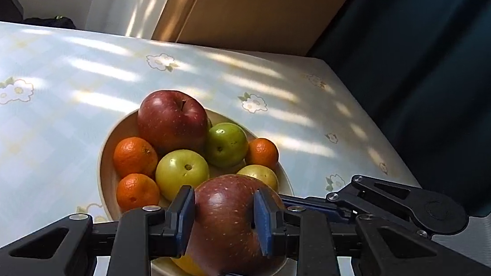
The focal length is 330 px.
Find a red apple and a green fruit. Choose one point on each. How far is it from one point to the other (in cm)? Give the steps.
Red apple: at (173, 120), depth ≈ 28.5 cm
Green fruit: at (180, 168), depth ≈ 27.0 cm
Gap in the image plane ≈ 4.0 cm
Depth gap = 28.5 - 27.0 = 1.5 cm
Total distance = √(gap in the image plane² + depth gap²) = √(4.0² + 1.5²) = 4.3 cm
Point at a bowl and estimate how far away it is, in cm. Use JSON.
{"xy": [166, 269], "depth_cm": 22.8}
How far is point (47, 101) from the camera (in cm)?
30.5
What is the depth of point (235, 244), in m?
0.145
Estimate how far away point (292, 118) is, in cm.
48.4
